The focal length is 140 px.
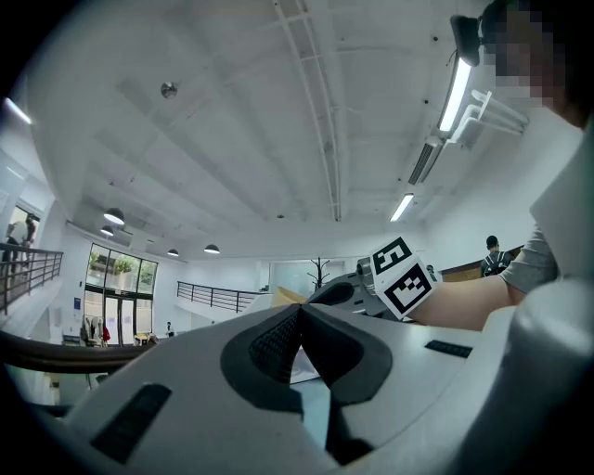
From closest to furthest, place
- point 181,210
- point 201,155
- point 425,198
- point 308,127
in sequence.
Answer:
1. point 308,127
2. point 201,155
3. point 425,198
4. point 181,210

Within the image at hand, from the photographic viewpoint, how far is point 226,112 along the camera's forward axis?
1.61 meters

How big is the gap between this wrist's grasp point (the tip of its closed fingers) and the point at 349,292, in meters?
0.13

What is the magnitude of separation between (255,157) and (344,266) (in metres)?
4.00

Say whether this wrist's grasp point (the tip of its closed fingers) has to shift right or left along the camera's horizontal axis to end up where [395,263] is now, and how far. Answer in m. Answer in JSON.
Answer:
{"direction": "right", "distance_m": 0.115}

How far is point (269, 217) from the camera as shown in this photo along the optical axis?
510.6 centimetres

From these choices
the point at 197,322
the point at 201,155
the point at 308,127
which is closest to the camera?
the point at 308,127

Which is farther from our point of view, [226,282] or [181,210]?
[226,282]

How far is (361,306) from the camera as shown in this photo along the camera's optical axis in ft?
0.56

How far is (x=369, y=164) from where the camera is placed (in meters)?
2.49

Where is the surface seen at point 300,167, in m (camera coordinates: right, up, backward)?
(0.038, 1.454, -2.794)

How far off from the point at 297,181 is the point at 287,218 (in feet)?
6.56

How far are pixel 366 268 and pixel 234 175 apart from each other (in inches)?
141.12

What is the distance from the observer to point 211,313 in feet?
15.98

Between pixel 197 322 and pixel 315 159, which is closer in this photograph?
pixel 315 159

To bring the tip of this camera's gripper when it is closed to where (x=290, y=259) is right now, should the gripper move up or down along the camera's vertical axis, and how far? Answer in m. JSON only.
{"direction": "down", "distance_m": 0.774}

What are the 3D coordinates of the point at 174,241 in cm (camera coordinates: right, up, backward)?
(-639.6, -30.0, -581.4)

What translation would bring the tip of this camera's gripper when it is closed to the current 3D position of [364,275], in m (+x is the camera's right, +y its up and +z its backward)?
(0.093, -0.007, -0.089)

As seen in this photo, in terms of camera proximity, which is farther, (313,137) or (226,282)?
(226,282)

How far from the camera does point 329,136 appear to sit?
2001 mm

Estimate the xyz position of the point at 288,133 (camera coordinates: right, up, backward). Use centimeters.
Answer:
(-17.2, 172.4, -203.5)

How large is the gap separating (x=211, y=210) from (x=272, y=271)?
314.7 centimetres

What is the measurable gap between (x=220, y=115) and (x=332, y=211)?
363.2 centimetres

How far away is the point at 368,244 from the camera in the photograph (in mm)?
4267

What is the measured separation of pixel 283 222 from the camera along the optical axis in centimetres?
529.1

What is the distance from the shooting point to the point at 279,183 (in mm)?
3284

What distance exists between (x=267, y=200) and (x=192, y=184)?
2.15m
